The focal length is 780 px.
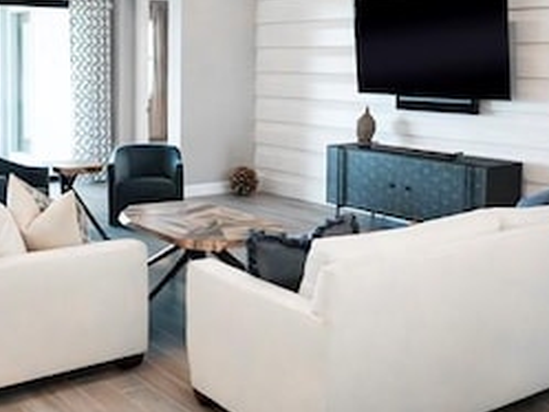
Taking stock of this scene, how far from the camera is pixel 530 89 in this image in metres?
5.83

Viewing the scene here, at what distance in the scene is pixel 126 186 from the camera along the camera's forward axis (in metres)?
6.11

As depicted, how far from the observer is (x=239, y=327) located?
2.94m

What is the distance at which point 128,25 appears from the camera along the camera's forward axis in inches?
334

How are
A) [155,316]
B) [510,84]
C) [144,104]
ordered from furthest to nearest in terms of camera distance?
[144,104]
[510,84]
[155,316]

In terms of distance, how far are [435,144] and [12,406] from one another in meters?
4.32

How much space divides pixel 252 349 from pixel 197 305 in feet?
1.23

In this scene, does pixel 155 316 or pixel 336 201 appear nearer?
pixel 155 316

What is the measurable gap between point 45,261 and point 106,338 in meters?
0.48

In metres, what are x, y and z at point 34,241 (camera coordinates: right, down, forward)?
(-1.06, 0.15, 3.39)

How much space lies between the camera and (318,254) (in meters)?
2.74

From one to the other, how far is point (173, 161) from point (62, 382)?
3.07 m

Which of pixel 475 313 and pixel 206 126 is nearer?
pixel 475 313

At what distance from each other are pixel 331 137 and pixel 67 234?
4.25 meters

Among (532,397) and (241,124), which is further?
(241,124)

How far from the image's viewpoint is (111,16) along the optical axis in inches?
331

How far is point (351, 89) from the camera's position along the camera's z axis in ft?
23.4

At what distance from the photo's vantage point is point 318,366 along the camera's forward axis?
102 inches

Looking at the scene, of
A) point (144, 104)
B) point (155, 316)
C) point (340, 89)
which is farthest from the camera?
point (144, 104)

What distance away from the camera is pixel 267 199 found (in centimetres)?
784

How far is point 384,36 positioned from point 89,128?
3.54 metres

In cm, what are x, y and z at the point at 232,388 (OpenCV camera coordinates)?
(-17, 67, 303)

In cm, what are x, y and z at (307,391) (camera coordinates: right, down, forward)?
(10, 59, 266)
